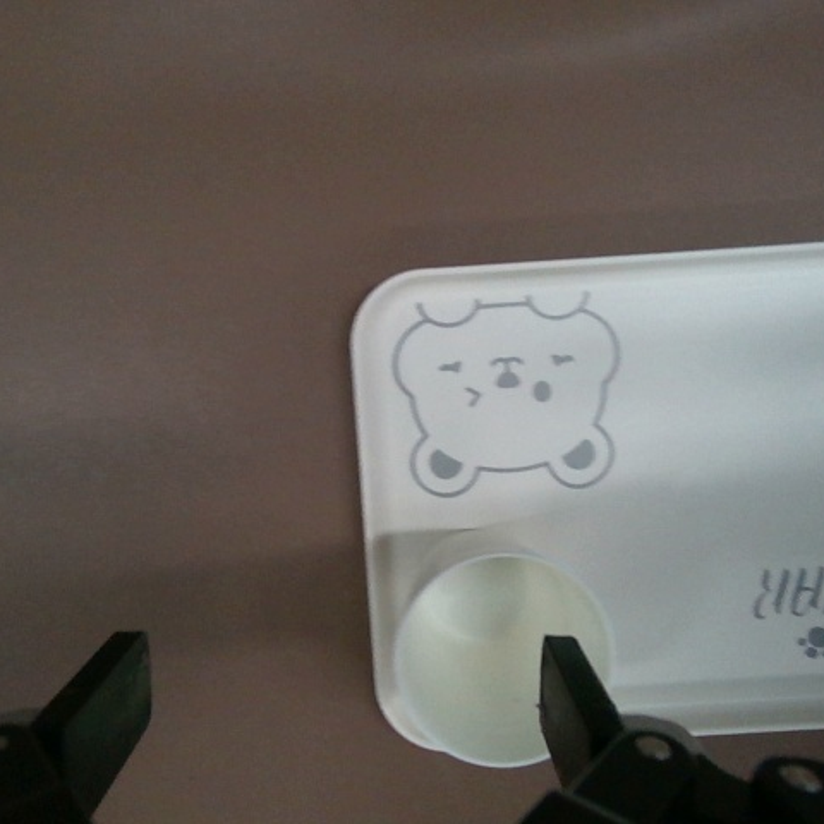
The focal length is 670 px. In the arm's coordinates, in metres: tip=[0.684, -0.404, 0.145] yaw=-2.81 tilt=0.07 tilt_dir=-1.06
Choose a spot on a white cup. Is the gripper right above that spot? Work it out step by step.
White cup: at (481, 610)
Going straight down, the gripper lands at: (369, 546)
Offset right in the picture ≈ 0.053 m
Offset up in the picture ≈ -0.031 m
Picture right, in the arm's axes = (cos(yaw), sin(yaw)) = (cos(-2.81), sin(-2.81)) = (-0.946, -0.326)
Picture up, in the arm's axes = (-sin(yaw), cos(yaw)) = (0.326, -0.946)
Move = offset right × picture right + offset up × picture up = 0.053 × (-0.946, -0.326) + (-0.031) × (0.326, -0.946) = (-0.060, 0.012) m
Goal = tip + move = (0.684, -0.404) + (-0.060, 0.012) = (0.624, -0.392) m
Length of the move = √((-0.060)² + 0.012²) = 0.061 m
Lined up (within 0.02 m)? 0.061 ≥ 0.02, so no
